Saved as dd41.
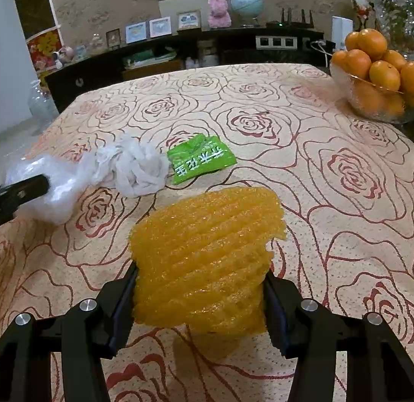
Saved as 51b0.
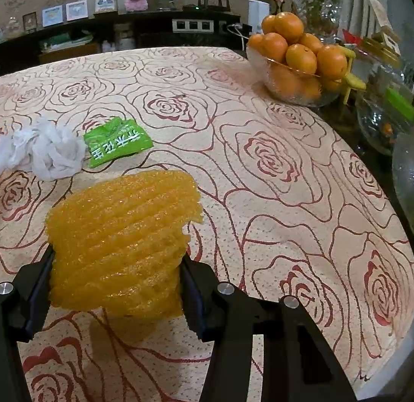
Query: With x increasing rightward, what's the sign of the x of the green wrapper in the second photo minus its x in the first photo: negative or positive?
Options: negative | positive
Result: negative
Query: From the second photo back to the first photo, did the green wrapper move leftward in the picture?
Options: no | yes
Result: no
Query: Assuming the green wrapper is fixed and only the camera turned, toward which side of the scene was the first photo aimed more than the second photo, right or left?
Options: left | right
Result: left
